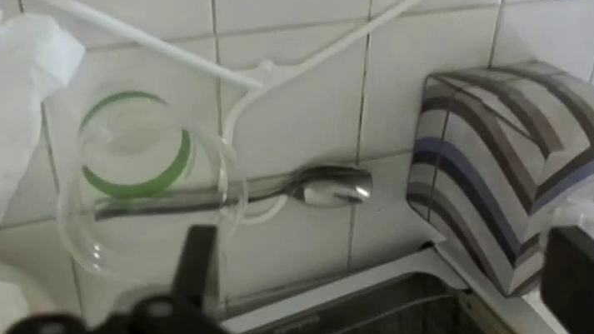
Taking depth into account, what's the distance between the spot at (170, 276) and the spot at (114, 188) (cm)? 11.6 centimeters.
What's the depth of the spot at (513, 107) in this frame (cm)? 41.6 centimeters.
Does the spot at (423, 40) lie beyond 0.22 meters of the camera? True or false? True.
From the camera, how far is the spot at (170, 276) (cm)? 46.3 centimeters.
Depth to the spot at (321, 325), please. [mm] 468 millimeters.
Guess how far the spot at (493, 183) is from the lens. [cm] 41.6 centimeters.
